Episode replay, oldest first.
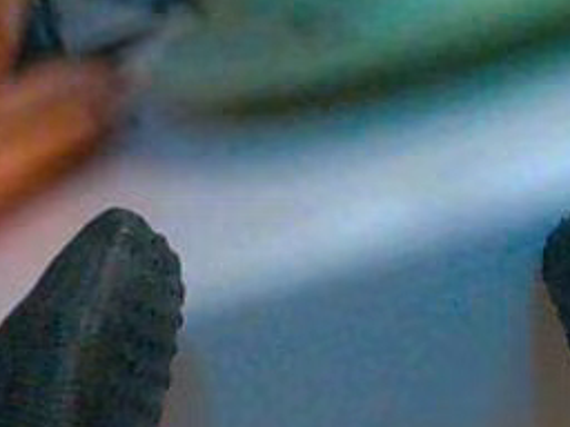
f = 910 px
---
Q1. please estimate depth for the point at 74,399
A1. 2.8 inches

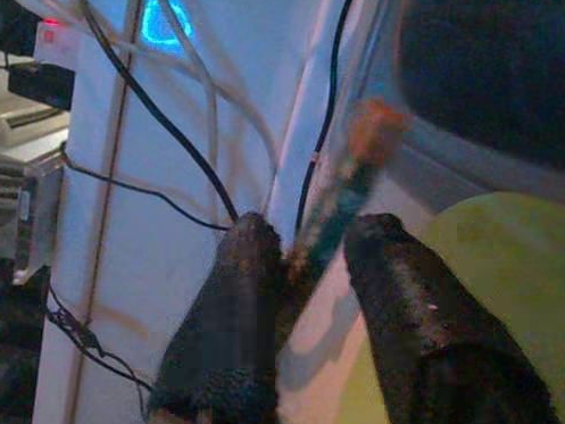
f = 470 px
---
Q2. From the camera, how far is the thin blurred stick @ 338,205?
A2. 3.6 inches

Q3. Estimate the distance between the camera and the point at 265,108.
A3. 17.0 inches

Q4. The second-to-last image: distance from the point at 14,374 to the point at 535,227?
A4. 2.8 inches

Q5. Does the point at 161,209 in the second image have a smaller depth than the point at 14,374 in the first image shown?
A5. nope

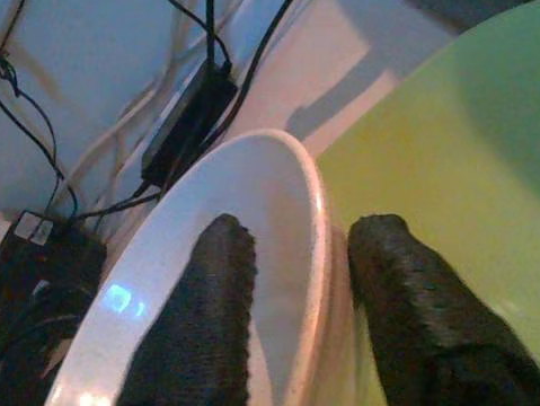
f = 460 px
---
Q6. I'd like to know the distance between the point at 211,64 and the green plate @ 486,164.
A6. 11.6 inches

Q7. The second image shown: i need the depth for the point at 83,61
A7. 15.1 inches

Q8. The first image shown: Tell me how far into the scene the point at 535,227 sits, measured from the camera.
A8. 4.6 inches

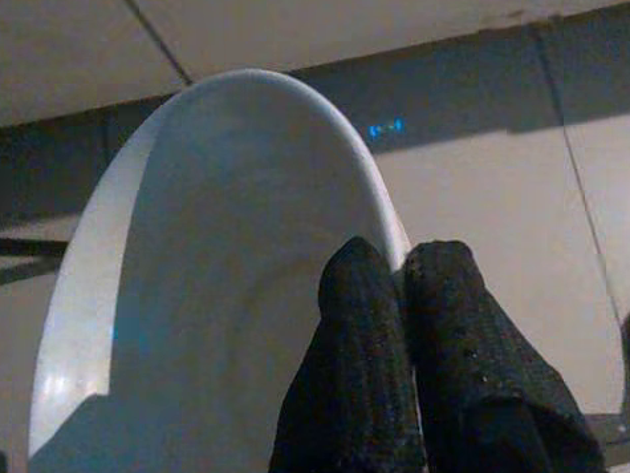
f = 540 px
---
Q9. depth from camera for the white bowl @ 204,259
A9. 7.7 inches

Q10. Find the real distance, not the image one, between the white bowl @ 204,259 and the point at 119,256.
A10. 1.2 inches

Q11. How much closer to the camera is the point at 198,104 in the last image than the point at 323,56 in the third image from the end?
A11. 9.8 inches

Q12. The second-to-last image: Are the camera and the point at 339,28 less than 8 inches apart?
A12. nope

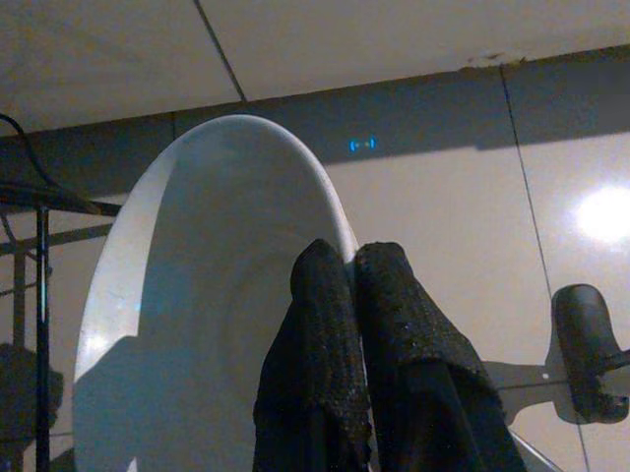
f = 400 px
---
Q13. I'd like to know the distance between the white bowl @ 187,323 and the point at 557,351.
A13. 22.8 inches

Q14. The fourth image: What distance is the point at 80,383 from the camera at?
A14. 7.4 inches

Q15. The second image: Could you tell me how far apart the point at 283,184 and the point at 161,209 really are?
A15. 4.8 inches

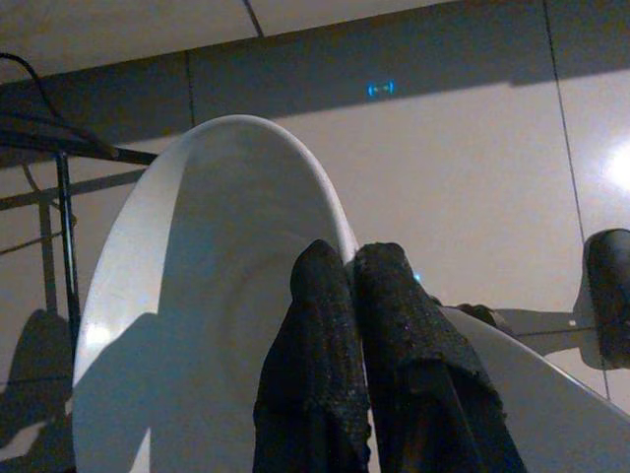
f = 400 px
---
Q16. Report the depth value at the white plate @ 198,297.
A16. 8.3 inches

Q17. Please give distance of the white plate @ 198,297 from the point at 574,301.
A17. 22.5 inches

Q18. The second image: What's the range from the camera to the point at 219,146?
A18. 17.2 inches

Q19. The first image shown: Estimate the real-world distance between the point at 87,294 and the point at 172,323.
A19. 0.7 inches

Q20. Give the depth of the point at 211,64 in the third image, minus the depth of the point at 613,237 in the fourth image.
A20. -8.5 inches

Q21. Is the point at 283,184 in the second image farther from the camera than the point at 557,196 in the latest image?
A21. nope

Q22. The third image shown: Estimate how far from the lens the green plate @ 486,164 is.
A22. 5.6 inches

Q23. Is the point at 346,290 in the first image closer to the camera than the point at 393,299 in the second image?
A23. nope

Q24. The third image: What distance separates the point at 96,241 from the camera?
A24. 21.0 inches

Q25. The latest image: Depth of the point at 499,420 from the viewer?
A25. 2.3 inches

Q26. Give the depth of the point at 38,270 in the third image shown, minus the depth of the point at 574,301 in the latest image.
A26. -4.2 inches

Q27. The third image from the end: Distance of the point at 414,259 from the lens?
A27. 3.3 inches

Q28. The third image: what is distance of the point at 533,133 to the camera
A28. 5.2 inches

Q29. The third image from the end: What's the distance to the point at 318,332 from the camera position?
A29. 2.9 inches

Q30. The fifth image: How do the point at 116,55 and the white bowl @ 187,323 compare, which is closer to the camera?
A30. the white bowl @ 187,323

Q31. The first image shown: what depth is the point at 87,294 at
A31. 3.3 inches

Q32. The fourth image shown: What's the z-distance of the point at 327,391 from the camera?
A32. 2.6 inches

